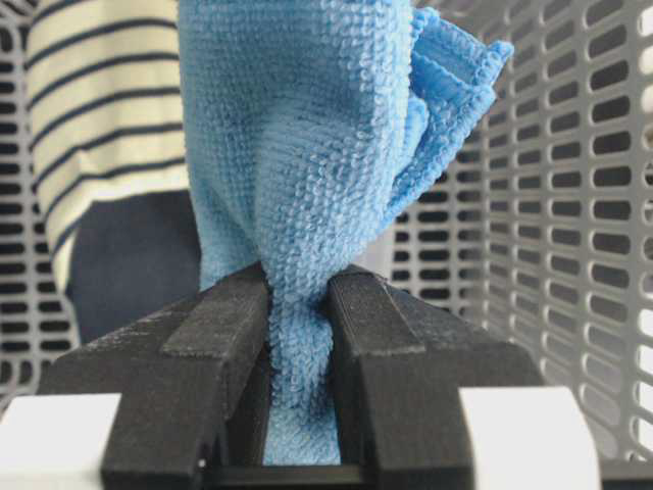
### Say the depth of the point at (528, 216). [cm] No need to be exact.
39cm

### How far into the scene is the point at (178, 257), counting from the camera, in cm? No need to be exact.
36cm

### Please tell me the depth of the point at (507, 26) as seen from the camera. [cm] No need to be exact.
37cm

### Depth check: which is nearer the camera, the point at (357, 133) or the point at (521, 309)?
the point at (357, 133)

### What is the depth value of the point at (90, 323), in cm? No need to be exact.
36cm

### In this picture, how far from the camera is the point at (530, 157), in cm? No need to be exact.
39cm

### What's the as-the-crow-flies distance from the point at (357, 133) to the point at (530, 157), in cm? No need to be exact.
30cm

